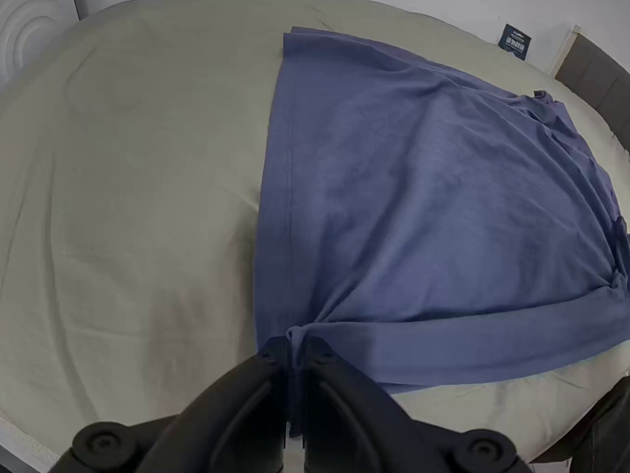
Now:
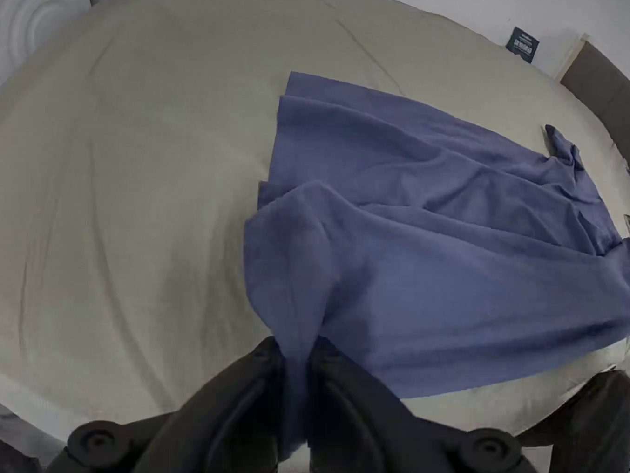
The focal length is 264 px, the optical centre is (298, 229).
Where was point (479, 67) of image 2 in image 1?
[471, 61]
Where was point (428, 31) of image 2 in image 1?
[416, 29]
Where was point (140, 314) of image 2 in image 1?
[83, 339]
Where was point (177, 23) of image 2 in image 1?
[154, 32]
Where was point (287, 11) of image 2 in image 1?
[268, 15]
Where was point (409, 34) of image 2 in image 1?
[395, 31]
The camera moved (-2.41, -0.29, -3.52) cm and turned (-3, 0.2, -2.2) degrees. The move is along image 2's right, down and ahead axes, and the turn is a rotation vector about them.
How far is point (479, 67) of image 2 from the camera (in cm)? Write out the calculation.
In image 1: (471, 61)
Lens distortion: too large to triangulate
Depth ≈ 43.6 cm
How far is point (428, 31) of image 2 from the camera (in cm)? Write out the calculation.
In image 1: (416, 29)
Lens distortion: too large to triangulate
Depth ≈ 50.2 cm
